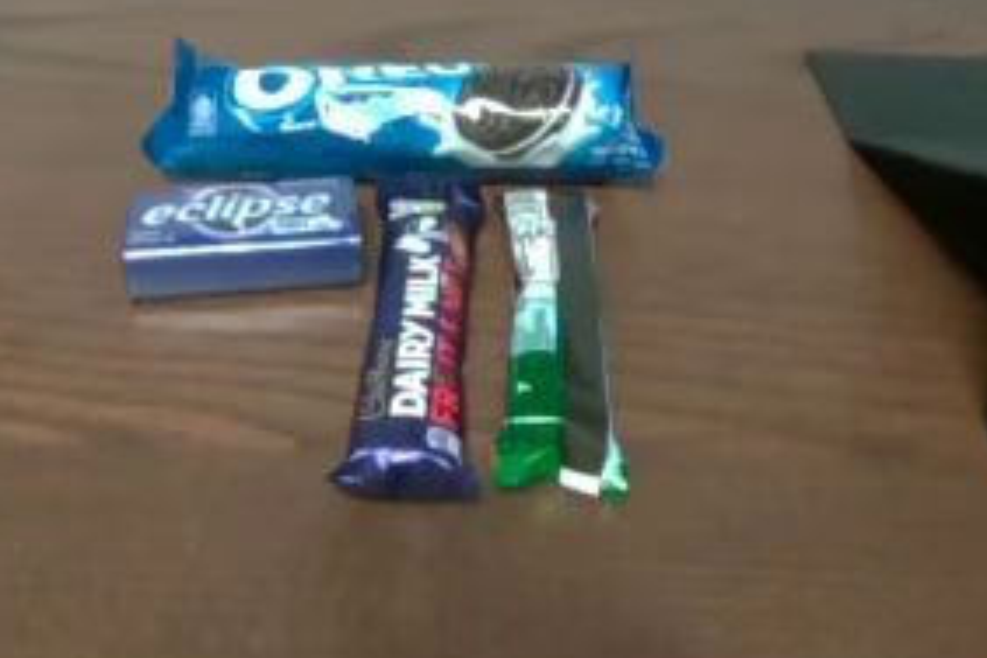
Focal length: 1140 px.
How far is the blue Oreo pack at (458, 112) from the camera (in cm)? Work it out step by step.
Physical span ≈ 17.0 cm
Edge pixels: (166, 110), (632, 114)
Apparent span = sqrt((632 - 166)^2 + (114 - 110)^2) = 466 px
Depth = focal length * physical span / apparent span = 1140 * 17.0 / 466 = 41.6 cm
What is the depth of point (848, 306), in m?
0.39
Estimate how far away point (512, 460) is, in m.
0.32
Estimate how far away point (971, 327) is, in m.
0.39
